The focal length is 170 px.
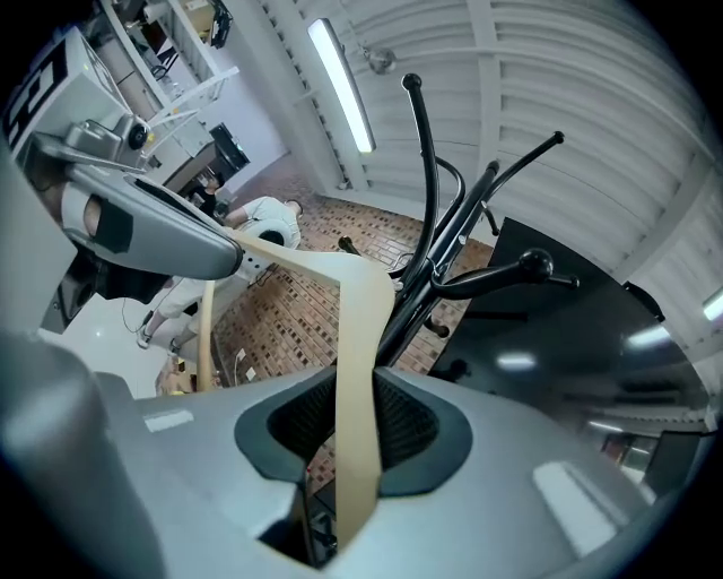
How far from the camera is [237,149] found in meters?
3.864

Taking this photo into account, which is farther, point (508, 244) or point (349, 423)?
point (508, 244)

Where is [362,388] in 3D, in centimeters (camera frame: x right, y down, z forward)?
(0.2, 6.1, 9.1)

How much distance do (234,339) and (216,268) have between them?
1.842 metres

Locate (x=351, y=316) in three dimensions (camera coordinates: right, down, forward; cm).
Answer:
(-0.4, 2.2, 11.5)

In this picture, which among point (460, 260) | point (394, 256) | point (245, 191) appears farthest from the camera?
point (245, 191)

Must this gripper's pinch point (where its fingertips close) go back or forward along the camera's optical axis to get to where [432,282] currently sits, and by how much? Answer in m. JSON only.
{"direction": "forward", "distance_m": 0.058}

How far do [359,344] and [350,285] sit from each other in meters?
0.045

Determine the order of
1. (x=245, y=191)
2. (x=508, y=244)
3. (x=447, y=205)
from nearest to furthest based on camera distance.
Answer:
(x=508, y=244) → (x=447, y=205) → (x=245, y=191)

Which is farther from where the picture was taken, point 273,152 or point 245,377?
point 273,152

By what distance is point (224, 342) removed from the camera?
1.438m

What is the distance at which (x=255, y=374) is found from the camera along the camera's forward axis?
3.799 feet

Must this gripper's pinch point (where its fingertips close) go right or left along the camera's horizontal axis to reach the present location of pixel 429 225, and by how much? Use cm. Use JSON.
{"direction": "right", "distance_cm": 8.6}

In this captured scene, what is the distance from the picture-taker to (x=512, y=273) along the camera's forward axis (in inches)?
3.46

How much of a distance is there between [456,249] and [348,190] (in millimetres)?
2316

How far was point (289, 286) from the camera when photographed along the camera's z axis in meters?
1.535

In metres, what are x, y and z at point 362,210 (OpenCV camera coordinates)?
(0.042, -0.813, 1.801)

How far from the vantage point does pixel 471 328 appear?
0.236 m

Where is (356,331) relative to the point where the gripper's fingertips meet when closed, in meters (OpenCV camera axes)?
(0.006, -0.022, 0.003)

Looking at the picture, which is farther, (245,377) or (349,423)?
(245,377)

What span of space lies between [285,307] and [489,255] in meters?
1.712

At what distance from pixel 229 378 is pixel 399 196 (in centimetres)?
264.4

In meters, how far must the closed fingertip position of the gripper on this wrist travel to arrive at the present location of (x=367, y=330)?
0.026

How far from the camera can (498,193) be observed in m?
1.091

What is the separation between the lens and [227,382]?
1184mm

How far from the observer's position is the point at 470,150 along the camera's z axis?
1.005 meters

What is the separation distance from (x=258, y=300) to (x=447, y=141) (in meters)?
2.260
